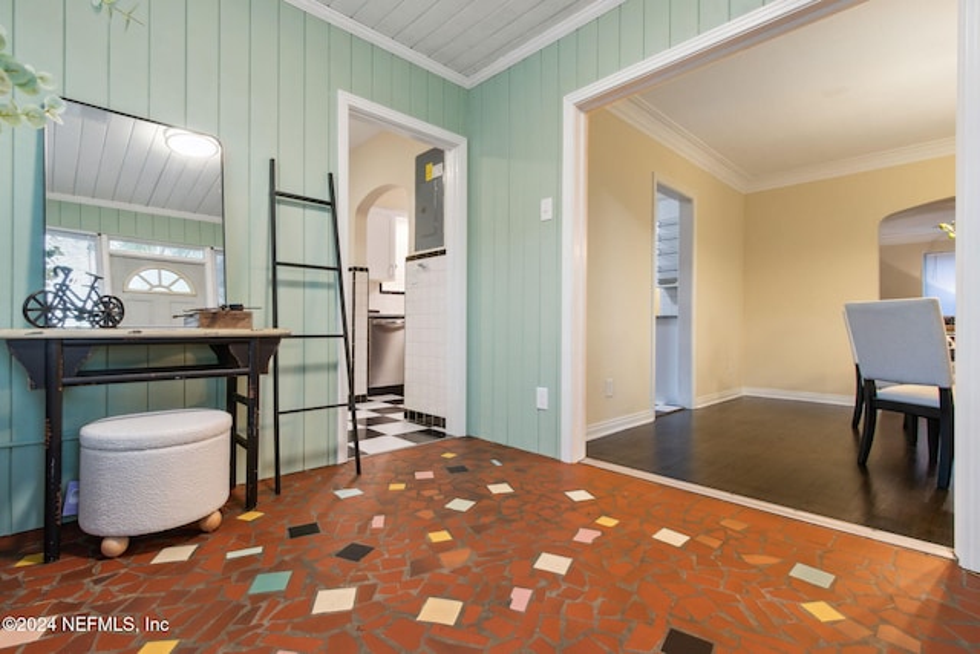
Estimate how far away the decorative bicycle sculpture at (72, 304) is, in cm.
164.5
